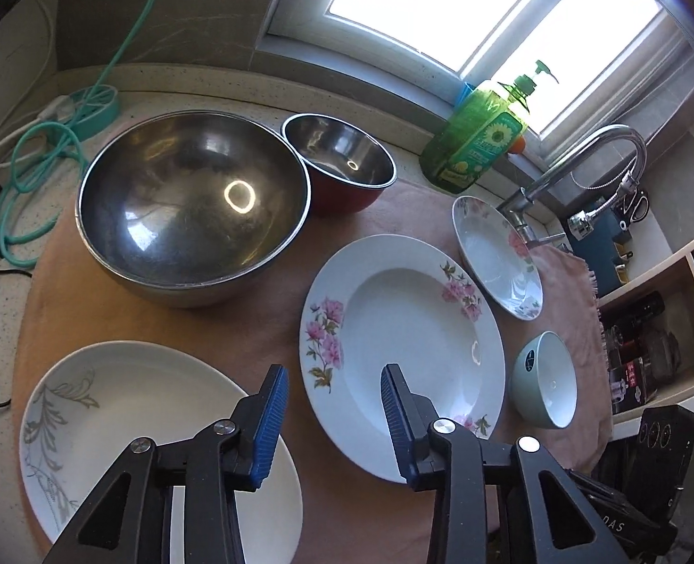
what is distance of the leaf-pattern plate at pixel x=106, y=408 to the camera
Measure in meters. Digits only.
0.118
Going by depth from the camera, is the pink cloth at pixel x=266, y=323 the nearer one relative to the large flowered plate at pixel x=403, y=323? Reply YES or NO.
YES
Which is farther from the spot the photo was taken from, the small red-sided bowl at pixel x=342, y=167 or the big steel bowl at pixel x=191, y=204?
small red-sided bowl
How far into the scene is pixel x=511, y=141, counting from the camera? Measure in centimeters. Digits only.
35.1
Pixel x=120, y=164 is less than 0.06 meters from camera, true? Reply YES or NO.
NO
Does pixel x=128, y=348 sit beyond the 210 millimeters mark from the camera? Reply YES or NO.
NO
